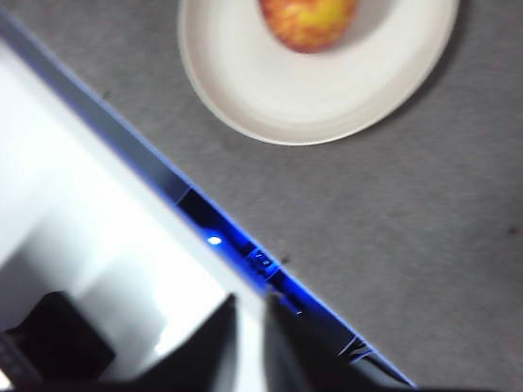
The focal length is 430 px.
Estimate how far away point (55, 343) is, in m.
0.391
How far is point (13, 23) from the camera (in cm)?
41.2
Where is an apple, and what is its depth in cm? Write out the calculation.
Location: (311, 13)
Edge pixels: (265, 22), (350, 22)
Size in the image = 350 - 265 = 85 px
Real size: about 5.7 cm
Depth = focal length * real size / size in the image = 430 * 5.7 / 85 = 28.8 cm
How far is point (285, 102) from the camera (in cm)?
34.1
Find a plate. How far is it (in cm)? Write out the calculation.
Location: (325, 98)
Edge pixels: (185, 68), (433, 68)
Size in the image = 433 - 185 = 248 px
Real size: about 18.5 cm
Depth = focal length * real size / size in the image = 430 * 18.5 / 248 = 32.1 cm
